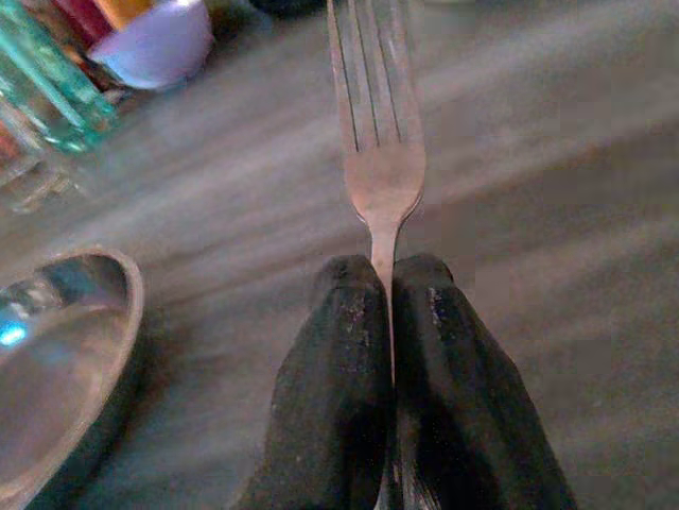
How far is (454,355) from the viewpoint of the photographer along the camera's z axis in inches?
2.47

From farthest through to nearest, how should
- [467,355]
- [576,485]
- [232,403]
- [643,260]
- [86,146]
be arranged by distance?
[86,146]
[232,403]
[643,260]
[576,485]
[467,355]

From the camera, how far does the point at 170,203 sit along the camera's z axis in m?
0.254

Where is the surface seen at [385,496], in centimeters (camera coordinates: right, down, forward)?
(0.9, 4.2, 7.3)

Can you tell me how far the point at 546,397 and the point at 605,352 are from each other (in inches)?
0.75

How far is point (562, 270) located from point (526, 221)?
23 mm

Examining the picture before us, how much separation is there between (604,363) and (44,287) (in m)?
0.242

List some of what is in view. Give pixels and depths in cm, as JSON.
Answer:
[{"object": "fork", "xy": [373, 137], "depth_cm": 12.0}]

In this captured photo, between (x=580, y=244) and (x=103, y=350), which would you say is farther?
(x=103, y=350)

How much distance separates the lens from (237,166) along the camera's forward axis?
0.822ft

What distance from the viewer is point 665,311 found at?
0.352 ft

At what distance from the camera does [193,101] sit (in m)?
0.360

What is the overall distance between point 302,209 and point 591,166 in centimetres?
11.5

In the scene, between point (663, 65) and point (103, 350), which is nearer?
point (663, 65)

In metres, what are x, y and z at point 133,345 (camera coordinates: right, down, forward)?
(-0.074, 0.035, 0.156)

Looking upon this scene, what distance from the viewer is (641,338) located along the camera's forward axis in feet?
0.346

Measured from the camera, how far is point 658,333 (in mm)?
105

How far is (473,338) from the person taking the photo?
66mm
